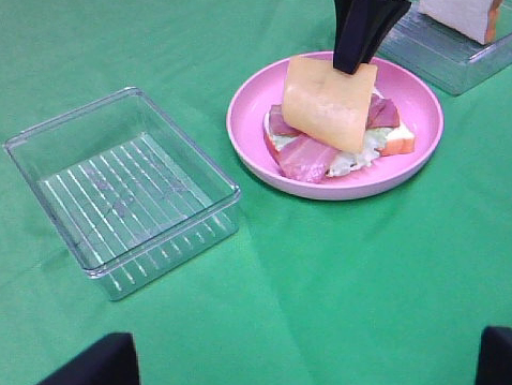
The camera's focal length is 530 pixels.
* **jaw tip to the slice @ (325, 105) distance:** 37.2 centimetres.
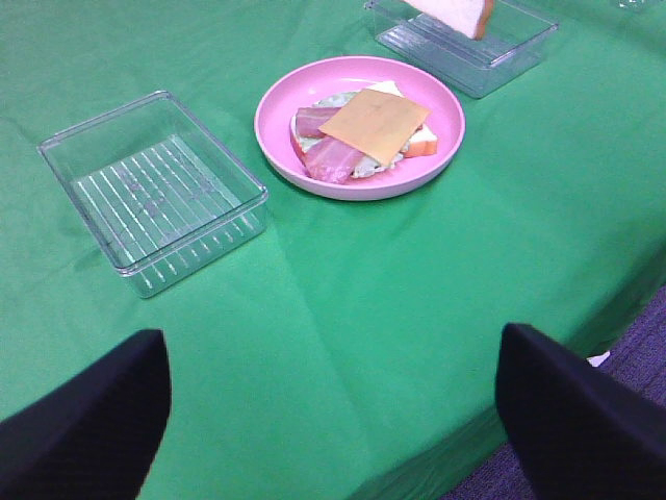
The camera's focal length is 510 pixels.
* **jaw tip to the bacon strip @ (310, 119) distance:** 42.0 centimetres.
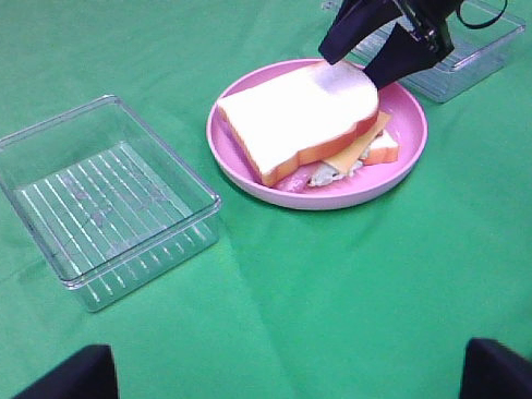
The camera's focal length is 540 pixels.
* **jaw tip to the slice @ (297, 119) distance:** 39.7 centimetres.
